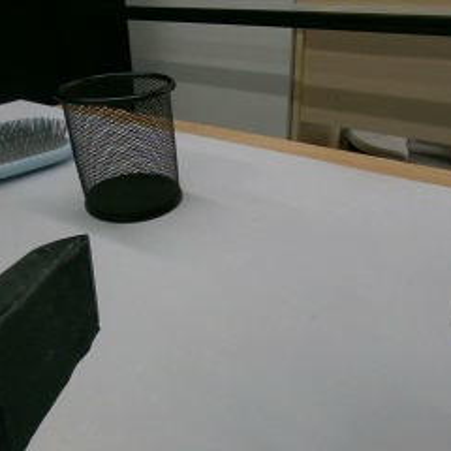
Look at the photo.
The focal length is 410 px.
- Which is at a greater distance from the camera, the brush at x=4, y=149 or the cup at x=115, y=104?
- The brush
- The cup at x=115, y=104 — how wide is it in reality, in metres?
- Around 0.07 m
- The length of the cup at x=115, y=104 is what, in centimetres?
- Around 12 cm
